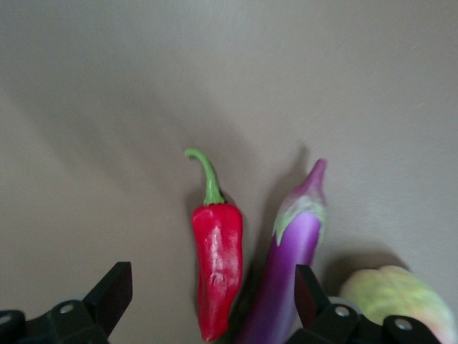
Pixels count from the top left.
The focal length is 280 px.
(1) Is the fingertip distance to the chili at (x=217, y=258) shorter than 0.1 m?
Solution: yep
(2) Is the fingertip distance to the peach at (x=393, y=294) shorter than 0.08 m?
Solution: nope
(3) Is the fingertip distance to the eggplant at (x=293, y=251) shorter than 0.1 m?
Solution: yep
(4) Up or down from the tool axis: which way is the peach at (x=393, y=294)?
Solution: down
